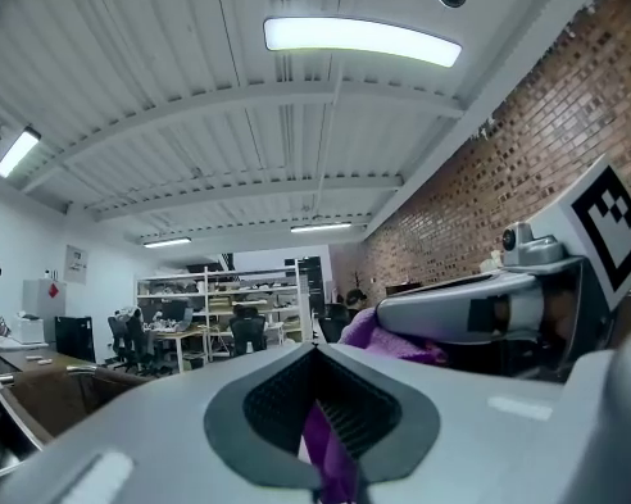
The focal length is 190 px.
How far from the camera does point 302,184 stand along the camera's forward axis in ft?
7.670

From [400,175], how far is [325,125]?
4.794 ft

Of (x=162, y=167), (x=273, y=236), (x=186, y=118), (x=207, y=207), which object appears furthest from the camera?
(x=273, y=236)

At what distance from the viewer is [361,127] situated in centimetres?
173.2

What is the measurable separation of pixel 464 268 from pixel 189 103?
3.183 metres

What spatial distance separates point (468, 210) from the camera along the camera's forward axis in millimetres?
1807

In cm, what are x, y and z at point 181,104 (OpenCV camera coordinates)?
(-108.2, -119.6, 114.1)

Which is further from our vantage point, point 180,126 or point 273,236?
point 273,236

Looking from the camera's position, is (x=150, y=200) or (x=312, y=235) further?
(x=312, y=235)

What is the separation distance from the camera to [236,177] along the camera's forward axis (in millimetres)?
2051

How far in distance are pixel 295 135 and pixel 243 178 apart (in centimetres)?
80.8

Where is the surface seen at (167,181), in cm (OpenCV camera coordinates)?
(-164.2, -78.0, 176.2)

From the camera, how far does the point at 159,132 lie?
1261 millimetres

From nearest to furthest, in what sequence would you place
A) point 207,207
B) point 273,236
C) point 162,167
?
point 162,167
point 207,207
point 273,236

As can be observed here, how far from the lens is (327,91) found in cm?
126.9

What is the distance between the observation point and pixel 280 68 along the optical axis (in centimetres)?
113.8

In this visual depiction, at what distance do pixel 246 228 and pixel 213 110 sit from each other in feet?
6.048

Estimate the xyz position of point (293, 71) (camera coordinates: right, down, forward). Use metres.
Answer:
(-0.168, -1.419, 1.179)

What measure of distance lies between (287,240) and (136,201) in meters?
2.272

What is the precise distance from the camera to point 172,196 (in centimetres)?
201.8

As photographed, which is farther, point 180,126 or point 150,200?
point 150,200

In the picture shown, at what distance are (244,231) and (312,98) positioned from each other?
212.2 centimetres

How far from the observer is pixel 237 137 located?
1579 millimetres
